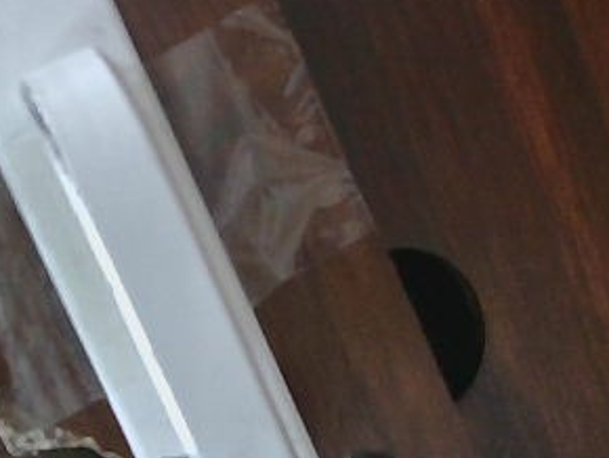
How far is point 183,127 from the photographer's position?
0.169 m

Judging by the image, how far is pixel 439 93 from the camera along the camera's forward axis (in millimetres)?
218

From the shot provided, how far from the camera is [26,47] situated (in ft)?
0.505

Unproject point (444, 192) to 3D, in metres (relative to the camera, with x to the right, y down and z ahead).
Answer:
(0.030, -0.008, 0.219)

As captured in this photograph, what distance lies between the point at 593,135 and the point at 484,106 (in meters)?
0.027

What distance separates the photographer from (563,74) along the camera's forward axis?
22.5 cm

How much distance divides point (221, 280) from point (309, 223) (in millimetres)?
33

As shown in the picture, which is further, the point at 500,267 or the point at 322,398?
the point at 500,267

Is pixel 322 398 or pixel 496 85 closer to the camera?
pixel 322 398

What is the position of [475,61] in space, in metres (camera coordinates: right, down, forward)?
(0.037, -0.036, 0.220)

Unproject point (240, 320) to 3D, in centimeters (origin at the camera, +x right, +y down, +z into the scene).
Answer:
(-1.0, 1.4, 14.7)

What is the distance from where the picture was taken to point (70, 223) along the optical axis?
155 mm

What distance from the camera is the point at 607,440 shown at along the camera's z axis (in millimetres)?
231

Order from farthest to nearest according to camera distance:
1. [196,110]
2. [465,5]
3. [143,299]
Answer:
1. [465,5]
2. [196,110]
3. [143,299]

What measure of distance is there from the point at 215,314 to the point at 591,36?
126mm

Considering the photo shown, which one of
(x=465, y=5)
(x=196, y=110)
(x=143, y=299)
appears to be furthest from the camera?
(x=465, y=5)

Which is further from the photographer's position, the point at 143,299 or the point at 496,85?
the point at 496,85

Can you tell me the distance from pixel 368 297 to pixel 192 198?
43mm

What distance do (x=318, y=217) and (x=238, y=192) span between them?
0.60 inches

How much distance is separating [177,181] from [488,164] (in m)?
0.094

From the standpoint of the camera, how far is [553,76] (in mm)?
225

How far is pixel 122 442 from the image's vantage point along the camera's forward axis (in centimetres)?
16.6

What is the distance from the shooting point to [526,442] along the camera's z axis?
22.6 cm
